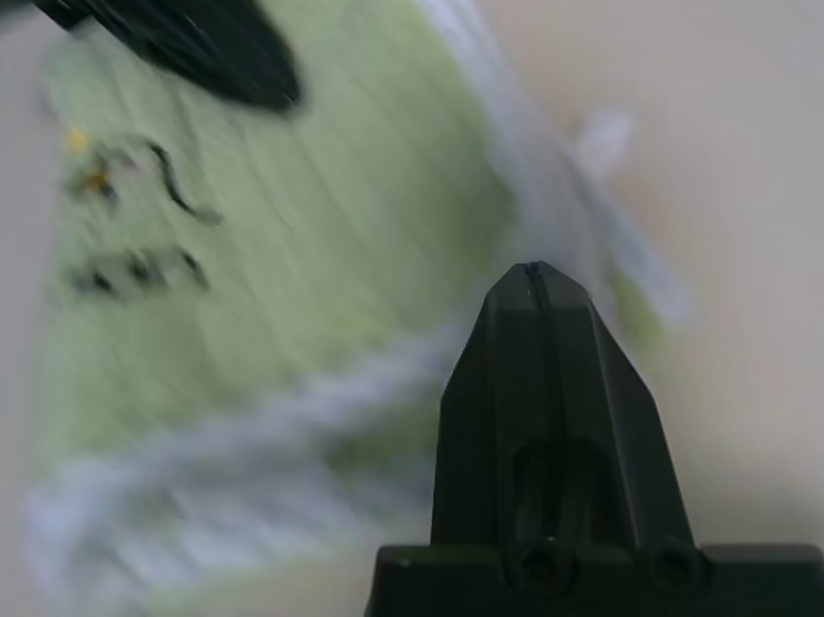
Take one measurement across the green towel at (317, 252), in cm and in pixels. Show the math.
Real size ≈ 14.8 cm
Opposite edges: (38, 380), (554, 145)
Apparent size = √((554 − 38)² + (380 − 145)²) = 567 px
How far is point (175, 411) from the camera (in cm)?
13.3
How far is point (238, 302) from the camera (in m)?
0.143
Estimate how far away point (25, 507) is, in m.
0.144
